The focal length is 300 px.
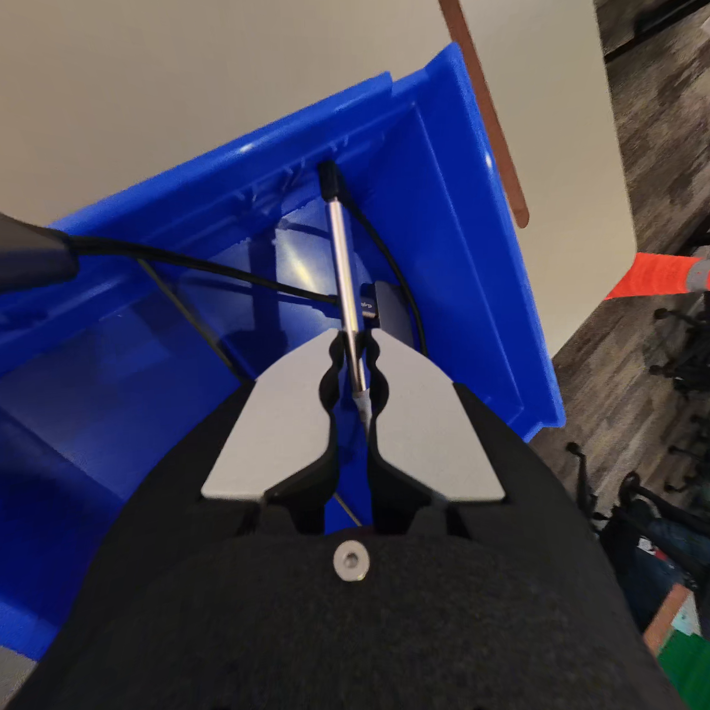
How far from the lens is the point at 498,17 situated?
0.24 meters

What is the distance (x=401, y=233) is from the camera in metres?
0.20

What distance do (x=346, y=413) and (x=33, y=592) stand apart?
188 mm

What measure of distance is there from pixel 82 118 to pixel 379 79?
0.15 meters

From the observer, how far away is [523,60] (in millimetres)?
257

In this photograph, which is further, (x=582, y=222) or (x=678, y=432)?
(x=678, y=432)

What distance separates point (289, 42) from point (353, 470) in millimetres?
290

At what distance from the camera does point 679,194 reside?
1.78 metres

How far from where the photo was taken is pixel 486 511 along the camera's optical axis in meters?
0.06

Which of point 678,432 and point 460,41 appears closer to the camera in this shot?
point 460,41

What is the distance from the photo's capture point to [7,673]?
17.5 cm

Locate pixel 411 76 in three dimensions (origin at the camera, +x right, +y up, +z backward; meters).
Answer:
(0.023, 0.113, -0.121)

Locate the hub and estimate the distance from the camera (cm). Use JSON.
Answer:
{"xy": [395, 317], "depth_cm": 22.1}

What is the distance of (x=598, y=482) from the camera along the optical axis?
6.500ft

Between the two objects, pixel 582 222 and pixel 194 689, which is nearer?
pixel 194 689

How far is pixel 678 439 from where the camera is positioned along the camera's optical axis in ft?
8.03

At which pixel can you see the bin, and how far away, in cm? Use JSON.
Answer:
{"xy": [461, 230], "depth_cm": 16.6}

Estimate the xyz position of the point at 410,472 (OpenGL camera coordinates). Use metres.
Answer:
(0.013, -0.027, -0.068)

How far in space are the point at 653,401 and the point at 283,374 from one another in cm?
298.4
